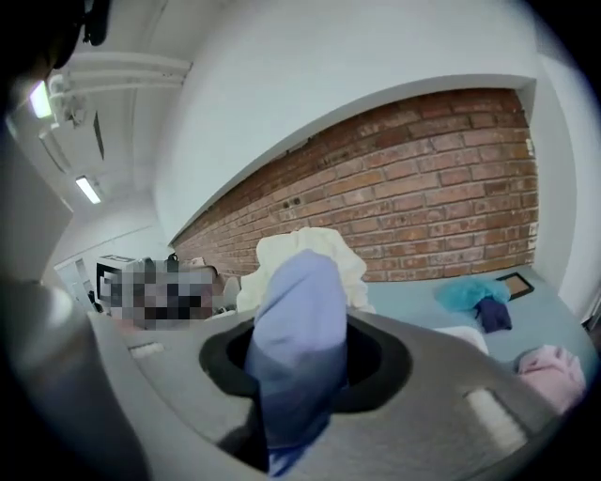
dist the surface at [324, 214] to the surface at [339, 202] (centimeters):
9.0
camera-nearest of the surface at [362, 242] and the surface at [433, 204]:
surface at [433, 204]
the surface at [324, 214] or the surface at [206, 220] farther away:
surface at [206, 220]
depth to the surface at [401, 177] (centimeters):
42.2
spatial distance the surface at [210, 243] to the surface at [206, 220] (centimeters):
27.9
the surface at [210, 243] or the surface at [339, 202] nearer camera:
surface at [339, 202]
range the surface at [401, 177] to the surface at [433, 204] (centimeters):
15.1
